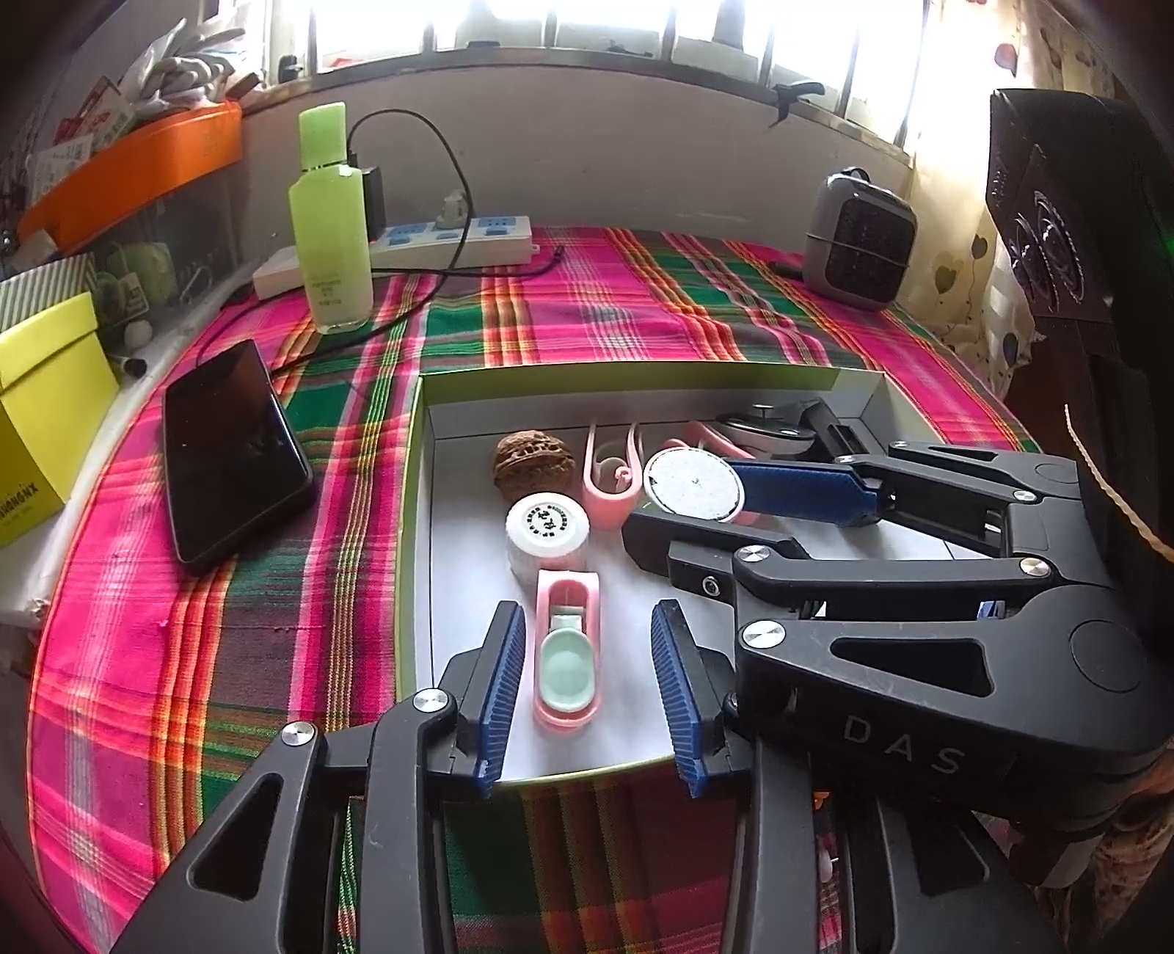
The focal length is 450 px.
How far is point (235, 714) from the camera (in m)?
0.105
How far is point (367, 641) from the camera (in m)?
0.131
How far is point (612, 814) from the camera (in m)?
0.105
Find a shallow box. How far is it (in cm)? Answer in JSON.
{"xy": [866, 381], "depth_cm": 21.3}
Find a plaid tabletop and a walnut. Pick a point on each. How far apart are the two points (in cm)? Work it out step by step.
Plaid tabletop: pixel (220, 624), depth ~ 12.4 cm
Walnut: pixel (533, 464), depth ~ 15.6 cm
Difference across the image ~ 13.4 cm
Depth difference = 15.6 - 12.4 = 3.2 cm
Total distance = sqrt(difference across the image**2 + depth difference**2) = sqrt(13.4**2 + 3.2**2) = 13.8 cm
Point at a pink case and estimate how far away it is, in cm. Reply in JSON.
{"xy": [566, 645], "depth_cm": 11.4}
